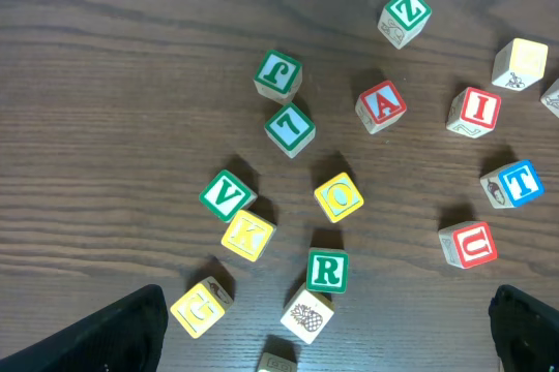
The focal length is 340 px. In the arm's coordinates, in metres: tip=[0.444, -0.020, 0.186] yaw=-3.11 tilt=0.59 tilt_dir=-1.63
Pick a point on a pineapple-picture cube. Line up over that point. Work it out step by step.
Pineapple-picture cube: pixel (307, 314)
Spot straight below the gripper: (310, 258)
Error right in the image ≈ 0.000 m
Error up in the image ≈ -0.041 m
Image right, in the arm's axes = (cos(yaw), sin(yaw)) = (cos(-3.11), sin(-3.11)) = (-1.000, -0.032)
Image up, in the arm's axes = (-sin(yaw), cos(yaw)) = (0.032, -1.000)
Move = error right * image right + error up * image up = 0.000 * (-1.000, -0.032) + (-0.041) * (0.032, -1.000) = (-0.001, 0.041) m
New position = tip + move = (0.444, -0.020) + (-0.001, 0.041) = (0.443, 0.021) m
Length of the move = sqrt((-0.001)^2 + 0.041^2) = 0.041 m
Already lined up (within 0.02 m)? 0.041 >= 0.02, so no
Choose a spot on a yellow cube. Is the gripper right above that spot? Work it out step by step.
Yellow cube: pixel (337, 195)
Spot straight below the gripper: (310, 258)
Error right in the image ≈ 0.021 m
Error up in the image ≈ 0.047 m
Image right, in the arm's axes = (cos(yaw), sin(yaw)) = (cos(-3.11), sin(-3.11)) = (-1.000, -0.032)
Image up, in the arm's axes = (-sin(yaw), cos(yaw)) = (0.032, -1.000)
Move = error right * image right + error up * image up = 0.021 * (-1.000, -0.032) + 0.047 * (0.032, -1.000) = (-0.019, -0.048) m
New position = tip + move = (0.444, -0.020) + (-0.019, -0.048) = (0.425, -0.068) m
Length of the move = sqrt((-0.019)^2 + (-0.048)^2) = 0.052 m
Lined up (within 0.02 m)? 0.052 >= 0.02, so no
